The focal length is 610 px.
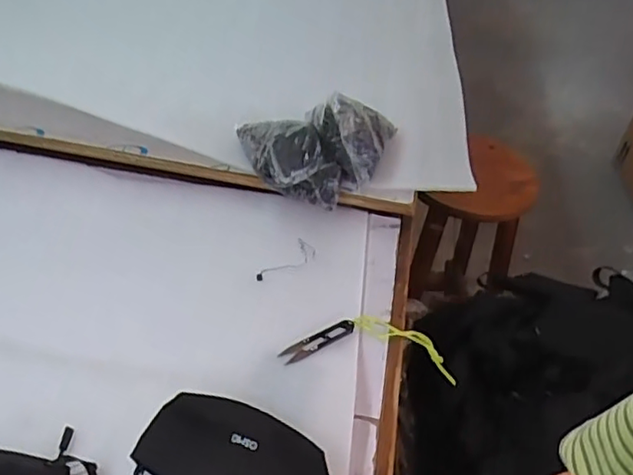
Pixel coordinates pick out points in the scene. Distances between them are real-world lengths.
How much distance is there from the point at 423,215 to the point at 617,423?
92.7 centimetres

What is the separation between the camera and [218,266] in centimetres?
79.1

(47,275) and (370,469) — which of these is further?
(47,275)

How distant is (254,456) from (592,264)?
6.099ft

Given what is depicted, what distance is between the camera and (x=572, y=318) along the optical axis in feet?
2.81

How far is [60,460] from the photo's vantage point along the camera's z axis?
1.864 feet

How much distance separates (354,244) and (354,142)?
0.14 metres

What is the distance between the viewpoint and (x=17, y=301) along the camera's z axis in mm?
729

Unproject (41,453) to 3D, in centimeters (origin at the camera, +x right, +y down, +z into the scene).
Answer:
(-25.9, 20.4, 57.3)

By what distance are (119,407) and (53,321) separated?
177 millimetres

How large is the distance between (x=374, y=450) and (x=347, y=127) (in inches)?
16.48

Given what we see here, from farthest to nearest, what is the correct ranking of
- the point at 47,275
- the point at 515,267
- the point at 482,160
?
the point at 515,267 → the point at 482,160 → the point at 47,275

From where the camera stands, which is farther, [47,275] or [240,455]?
[47,275]

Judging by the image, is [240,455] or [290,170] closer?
[240,455]

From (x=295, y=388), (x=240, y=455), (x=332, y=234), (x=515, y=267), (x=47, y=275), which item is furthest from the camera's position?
(x=515, y=267)

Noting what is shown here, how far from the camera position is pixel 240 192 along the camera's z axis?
0.87 metres

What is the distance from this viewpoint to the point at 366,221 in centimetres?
87.2

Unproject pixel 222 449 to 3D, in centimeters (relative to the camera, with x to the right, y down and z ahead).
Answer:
(-8.6, 19.5, 56.1)

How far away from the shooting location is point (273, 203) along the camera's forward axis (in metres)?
0.86

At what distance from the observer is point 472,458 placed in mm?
763

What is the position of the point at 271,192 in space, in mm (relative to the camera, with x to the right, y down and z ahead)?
(-64, -63, 867)

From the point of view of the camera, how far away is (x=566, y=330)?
837 millimetres

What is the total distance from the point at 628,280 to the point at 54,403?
843 millimetres
